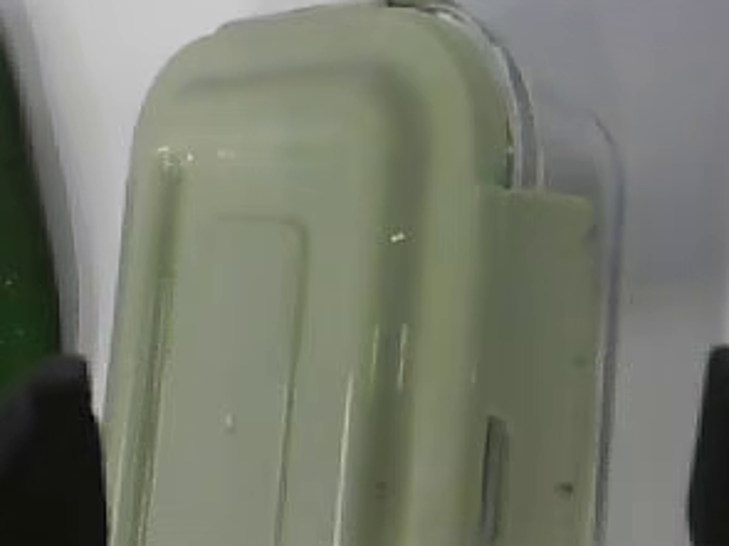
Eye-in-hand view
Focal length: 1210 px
Give the range difference of the spot at pixel [63, 290] relative to the spot at pixel [401, 502]. I need it in inches. No need to be exact. Use a full sentence.
From the viewpoint, the spot at pixel [63, 290] is farther than the spot at pixel [401, 502] by approximately 8 in.
Give the range difference of the spot at pixel [65, 53] relative to the spot at pixel [579, 176]. I need it in inches. No need to be exact. Use a full sentence.
From the viewpoint, the spot at pixel [65, 53] is farther than the spot at pixel [579, 176] by approximately 7 in.
Give me the depth of the spot at pixel [480, 297]. I need it in inches. No need to be exact. Use a full sentence.
Seen from the camera, the spot at pixel [480, 297] lies at a depth of 7 in.
If I'm looking through this camera, how far away is the spot at pixel [621, 406] in inches? No need to be exact. Use a full sentence.
The estimated depth of the spot at pixel [621, 406] from the camera is 9 in.
Please determine how far apart the spot at pixel [65, 53] and the spot at pixel [480, 297] are. I need it in inches. No need to be exact. Use a full sentence.
The spot at pixel [480, 297] lies at a distance from the spot at pixel [65, 53] of about 10 in.
What is the depth value of the spot at pixel [132, 253] in inches? No need to be exact. Use a full sentence.
Seen from the camera, the spot at pixel [132, 253] lies at a depth of 9 in.
Tell me how far it is between the spot at pixel [63, 290] and the spot at pixel [401, 502]. I need it in inches. No need to be exact. Use a full sentence.
The real-world distance between the spot at pixel [63, 290] and the spot at pixel [401, 502] is approximately 9 in.
What distance is there between the spot at pixel [621, 406] and the spot at pixel [132, 253] in inches? No need to be exact. Use a full sentence.
From the spot at pixel [621, 406] to the spot at pixel [132, 253] it is 4 in.
